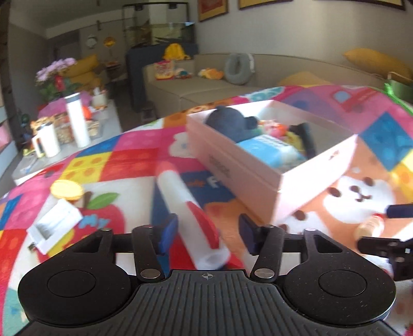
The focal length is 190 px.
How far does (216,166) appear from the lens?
254 mm

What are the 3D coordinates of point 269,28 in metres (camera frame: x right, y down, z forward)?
(0.543, -1.234, 1.282)

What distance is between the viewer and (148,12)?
111.03 inches

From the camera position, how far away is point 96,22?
350.7 cm

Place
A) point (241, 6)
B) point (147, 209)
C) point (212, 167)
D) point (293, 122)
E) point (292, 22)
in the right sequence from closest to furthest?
1. point (147, 209)
2. point (212, 167)
3. point (293, 122)
4. point (292, 22)
5. point (241, 6)

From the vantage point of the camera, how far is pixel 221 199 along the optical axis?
232 mm

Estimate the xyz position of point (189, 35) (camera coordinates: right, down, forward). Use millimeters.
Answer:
(-260, -1985, 2333)

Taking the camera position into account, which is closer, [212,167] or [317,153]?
[212,167]

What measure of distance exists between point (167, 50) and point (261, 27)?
1289 millimetres

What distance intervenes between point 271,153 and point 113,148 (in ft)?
0.99

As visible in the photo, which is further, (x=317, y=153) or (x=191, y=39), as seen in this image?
(x=191, y=39)

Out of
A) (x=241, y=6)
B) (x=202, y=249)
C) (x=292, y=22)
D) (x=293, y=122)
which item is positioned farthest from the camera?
(x=241, y=6)

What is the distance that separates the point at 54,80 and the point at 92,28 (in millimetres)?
4712

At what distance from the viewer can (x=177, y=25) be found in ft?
7.39

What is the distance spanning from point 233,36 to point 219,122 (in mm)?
2016

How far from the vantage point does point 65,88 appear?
1121 millimetres

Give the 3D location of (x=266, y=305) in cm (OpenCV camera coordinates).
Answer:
(1.7, 3.9, 4.4)

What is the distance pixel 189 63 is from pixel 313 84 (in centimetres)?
182.2

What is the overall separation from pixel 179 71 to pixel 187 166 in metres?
1.84

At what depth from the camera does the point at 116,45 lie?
165.96 inches

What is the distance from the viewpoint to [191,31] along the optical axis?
2.29 m

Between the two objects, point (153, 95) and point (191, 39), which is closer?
point (153, 95)

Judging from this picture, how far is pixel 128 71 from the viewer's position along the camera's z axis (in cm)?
213.3
